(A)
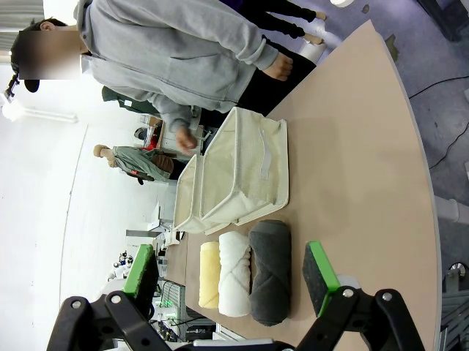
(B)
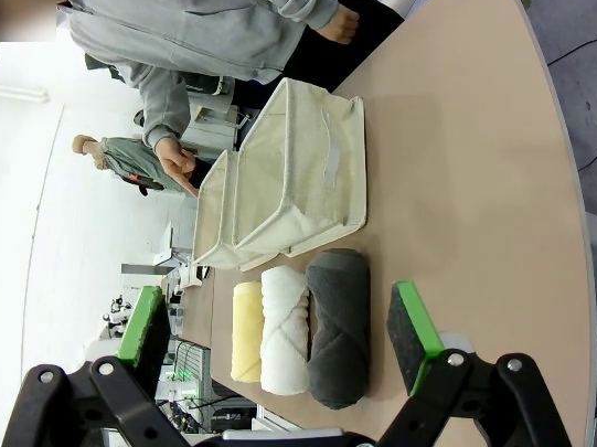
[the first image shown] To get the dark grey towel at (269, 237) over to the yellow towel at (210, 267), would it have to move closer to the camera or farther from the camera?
Farther
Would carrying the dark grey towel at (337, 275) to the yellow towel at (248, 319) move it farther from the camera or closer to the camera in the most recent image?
Farther
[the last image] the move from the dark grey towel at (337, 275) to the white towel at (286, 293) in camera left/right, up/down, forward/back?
6.5cm to the left, 5.8cm down, 13.3cm forward
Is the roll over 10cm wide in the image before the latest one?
No
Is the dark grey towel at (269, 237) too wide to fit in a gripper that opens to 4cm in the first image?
Yes
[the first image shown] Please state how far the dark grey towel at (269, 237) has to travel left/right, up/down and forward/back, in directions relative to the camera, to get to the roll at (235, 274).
6.6cm to the left, 11.7cm down, 10.9cm forward
